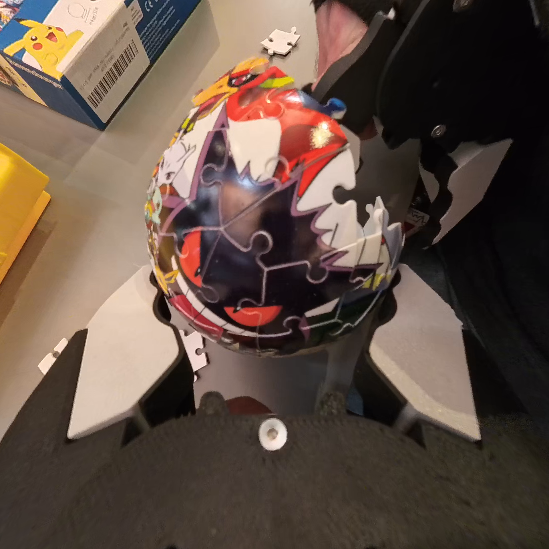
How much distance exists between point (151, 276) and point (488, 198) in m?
0.255

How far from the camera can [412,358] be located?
6.9 cm

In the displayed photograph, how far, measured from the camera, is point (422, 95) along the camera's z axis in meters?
0.095

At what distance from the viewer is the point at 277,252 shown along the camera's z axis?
65 millimetres

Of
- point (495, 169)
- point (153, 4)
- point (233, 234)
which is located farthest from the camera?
point (153, 4)

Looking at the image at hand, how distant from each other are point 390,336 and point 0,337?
0.267 meters

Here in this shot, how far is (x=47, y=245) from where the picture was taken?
18.9 centimetres

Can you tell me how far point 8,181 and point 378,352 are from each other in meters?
0.233

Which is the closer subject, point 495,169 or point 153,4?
point 495,169

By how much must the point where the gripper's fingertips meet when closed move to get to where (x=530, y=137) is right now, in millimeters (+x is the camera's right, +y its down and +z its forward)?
(163, -77, 4)

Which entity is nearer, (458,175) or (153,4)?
(458,175)

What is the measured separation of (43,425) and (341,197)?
0.208m

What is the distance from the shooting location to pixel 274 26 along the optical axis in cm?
24.3

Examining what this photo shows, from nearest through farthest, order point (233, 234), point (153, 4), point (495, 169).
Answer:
point (233, 234) → point (495, 169) → point (153, 4)

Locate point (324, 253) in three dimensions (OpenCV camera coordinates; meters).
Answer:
(0.014, -0.006, 0.066)

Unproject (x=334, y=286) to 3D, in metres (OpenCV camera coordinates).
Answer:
(0.019, 0.004, 0.071)

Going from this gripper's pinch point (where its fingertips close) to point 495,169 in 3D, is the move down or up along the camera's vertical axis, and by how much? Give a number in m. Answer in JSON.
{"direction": "up", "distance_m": 0.049}

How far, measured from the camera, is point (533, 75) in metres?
0.091

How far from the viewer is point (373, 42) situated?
0.275 ft

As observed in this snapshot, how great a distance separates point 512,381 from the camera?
0.597ft

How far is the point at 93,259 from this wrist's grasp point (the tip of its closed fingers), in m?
0.156

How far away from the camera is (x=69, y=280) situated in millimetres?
185

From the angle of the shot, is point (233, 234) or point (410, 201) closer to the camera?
point (233, 234)

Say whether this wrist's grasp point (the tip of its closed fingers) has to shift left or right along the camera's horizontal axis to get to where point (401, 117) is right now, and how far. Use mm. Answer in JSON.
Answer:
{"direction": "right", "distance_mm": 55}

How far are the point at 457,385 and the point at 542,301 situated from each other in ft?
0.554

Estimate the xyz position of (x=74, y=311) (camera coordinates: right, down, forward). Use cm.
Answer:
(-15.7, 2.9, 18.1)

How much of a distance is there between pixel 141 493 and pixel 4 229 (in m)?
0.207
